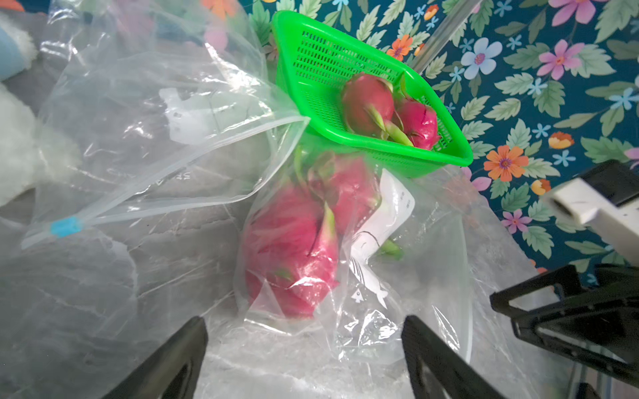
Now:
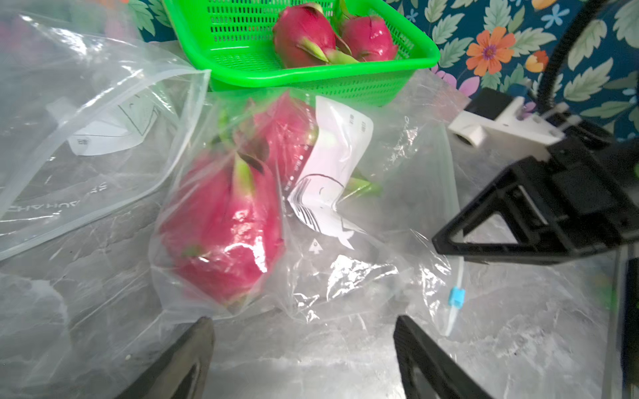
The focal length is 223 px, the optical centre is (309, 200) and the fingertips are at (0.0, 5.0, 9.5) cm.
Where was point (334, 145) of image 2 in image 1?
[386, 213]
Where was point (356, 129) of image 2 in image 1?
[403, 205]
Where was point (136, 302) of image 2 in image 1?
[194, 290]
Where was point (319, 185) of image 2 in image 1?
[364, 241]
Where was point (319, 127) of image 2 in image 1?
[382, 197]
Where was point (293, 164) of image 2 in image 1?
[356, 220]
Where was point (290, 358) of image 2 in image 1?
[308, 382]
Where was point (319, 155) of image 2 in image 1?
[375, 218]
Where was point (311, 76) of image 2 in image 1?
[378, 147]
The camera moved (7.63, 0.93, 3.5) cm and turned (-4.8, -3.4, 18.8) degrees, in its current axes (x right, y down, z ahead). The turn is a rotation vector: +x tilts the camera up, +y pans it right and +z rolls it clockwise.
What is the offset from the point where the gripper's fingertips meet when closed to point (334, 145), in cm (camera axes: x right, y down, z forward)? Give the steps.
Match in image 1: (386, 213)
Lens distortion: small
Without the rotation = (386, 213) rotated by (4.8, 3.4, -18.8) degrees = (398, 166)
Shift in x = 398 - 334 = 64 px
Pixels from centre = 398 - 309 = 89 px
Depth = (focal length * move right - pixels from centre * move ahead) / shift = (223 * 7.63 - 89 * 3.5) / 64 = (1701.49 - 311.5) / 64 = 1389.99 / 64 = 21.7 cm
Right of the camera: about 2.5 cm
Down from the camera: about -5.0 cm
Offset = (right, down, depth) - fingertips = (2.5, -5.0, 21.7) - (0.0, 5.0, 9.5) = (2.5, -10.0, 12.2) cm
Between the fingers? no
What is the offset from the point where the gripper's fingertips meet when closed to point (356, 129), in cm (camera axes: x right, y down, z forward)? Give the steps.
Match in image 1: (403, 205)
Lens distortion: small
Without the rotation = (403, 205) rotated by (4.8, 3.4, -18.8) degrees = (413, 153)
Shift in x = 413 - 356 = 57 px
Pixels from centre = 413 - 309 = 104 px
Depth = (focal length * move right - pixels from centre * move ahead) / shift = (223 * 7.63 - 104 * 3.5) / 57 = (1701.49 - 364) / 57 = 1337.49 / 57 = 23.5 cm
Right of the camera: about 5.0 cm
Down from the camera: about -7.0 cm
Offset = (right, down, depth) - fingertips = (5.0, -7.0, 23.5) - (0.0, 5.0, 9.5) = (5.0, -12.0, 14.0) cm
Between the fingers? no
